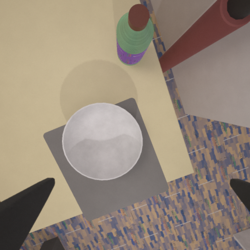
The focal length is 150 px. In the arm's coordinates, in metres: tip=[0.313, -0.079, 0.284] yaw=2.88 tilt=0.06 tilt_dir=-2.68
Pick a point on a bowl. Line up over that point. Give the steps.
Bowl: pixel (102, 141)
Where the gripper would land: (124, 119)
Error right in the picture ≈ -0.058 m
Error up in the picture ≈ -0.062 m
Picture right, in the arm's axes = (cos(yaw), sin(yaw)) = (cos(2.88), sin(2.88)) = (-0.966, 0.259)
Picture up, in the arm's axes = (-sin(yaw), cos(yaw)) = (-0.259, -0.966)
Move = error right × picture right + error up × picture up = -0.058 × (-0.966, 0.259) + (-0.062) × (-0.259, -0.966) = (0.072, 0.045) m
Goal = tip + move = (0.313, -0.079) + (0.072, 0.045) = (0.385, -0.034) m
Length of the move = √(0.072² + 0.045²) = 0.085 m
Lined up to begin with (within 0.02 m)? 0.085 ≥ 0.02, so no
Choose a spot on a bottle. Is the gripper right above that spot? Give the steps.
Bottle: pixel (133, 35)
Where the gripper would land: (124, 119)
Error right in the picture ≈ 0.011 m
Error up in the picture ≈ 0.150 m
Picture right, in the arm's axes = (cos(yaw), sin(yaw)) = (cos(2.88), sin(2.88)) = (-0.966, 0.259)
Picture up, in the arm's axes = (-sin(yaw), cos(yaw)) = (-0.259, -0.966)
Move = error right × picture right + error up × picture up = 0.011 × (-0.966, 0.259) + 0.150 × (-0.259, -0.966) = (-0.049, -0.142) m
Goal = tip + move = (0.313, -0.079) + (-0.049, -0.142) = (0.264, -0.221) m
Length of the move = √((-0.049)² + (-0.142)²) = 0.150 m
Lined up (within 0.02 m)? 0.150 ≥ 0.02, so no
